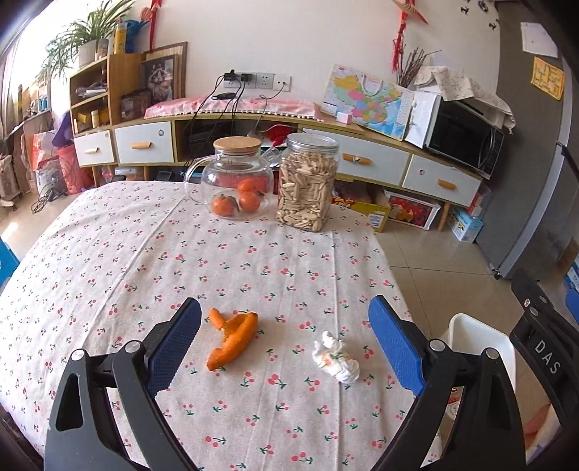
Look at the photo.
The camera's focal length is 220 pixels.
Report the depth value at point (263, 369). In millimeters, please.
about 197 mm

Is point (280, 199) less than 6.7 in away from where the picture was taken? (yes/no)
no

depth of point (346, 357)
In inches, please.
about 7.5 in

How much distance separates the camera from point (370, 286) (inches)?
about 11.9 in

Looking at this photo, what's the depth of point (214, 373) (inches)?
about 7.3 in

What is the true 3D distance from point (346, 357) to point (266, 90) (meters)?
about 1.125 m

